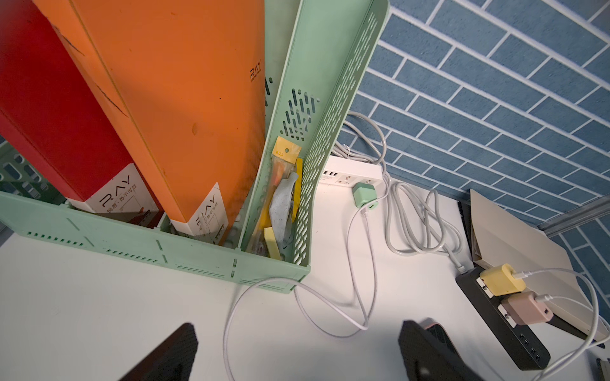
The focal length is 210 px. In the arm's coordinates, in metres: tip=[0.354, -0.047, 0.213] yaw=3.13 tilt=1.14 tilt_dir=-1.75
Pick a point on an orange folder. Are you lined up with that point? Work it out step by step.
Orange folder: at (168, 60)
Going straight down, the gripper lands at: (240, 356)
Error right in the image ≈ -0.099 m
Error up in the image ≈ 0.148 m
Image right, in the arm's axes = (cos(yaw), sin(yaw)) = (cos(3.13), sin(3.13)) = (-1.000, 0.012)
Image up, in the arm's axes = (-sin(yaw), cos(yaw)) = (-0.012, -1.000)
Move = error right × image right + error up × image up = -0.099 × (-1.000, 0.012) + 0.148 × (-0.012, -1.000) = (0.097, -0.149) m
Goal = tip + move = (0.354, -0.047) + (0.097, -0.149) = (0.451, -0.196) m
Length of the move = √(0.097² + (-0.149)²) = 0.178 m
Lined up (within 0.02 m)? 0.178 ≥ 0.02, so no
